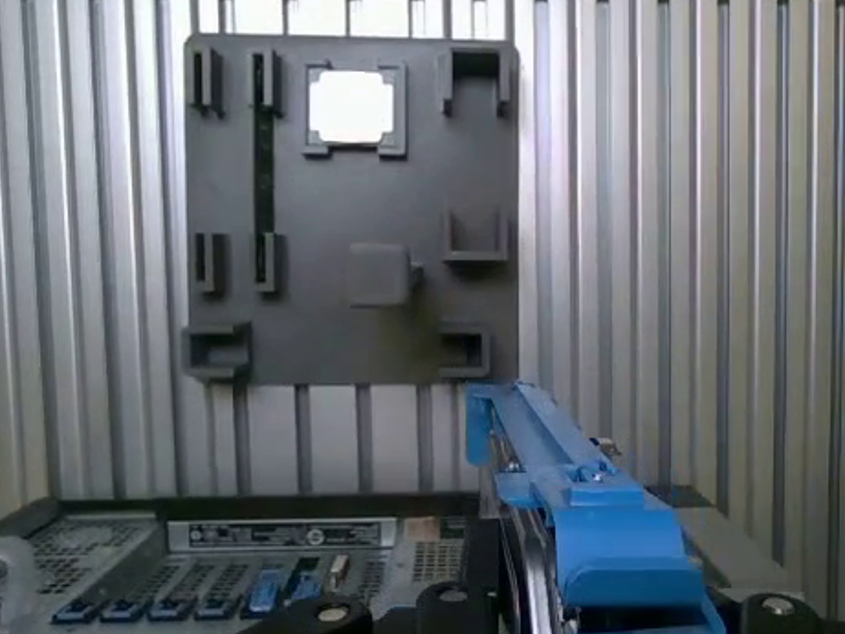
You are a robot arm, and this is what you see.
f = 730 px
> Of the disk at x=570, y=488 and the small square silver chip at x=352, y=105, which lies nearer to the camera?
disk
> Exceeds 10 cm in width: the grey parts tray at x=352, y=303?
yep
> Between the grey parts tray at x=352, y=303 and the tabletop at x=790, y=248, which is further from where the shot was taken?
tabletop
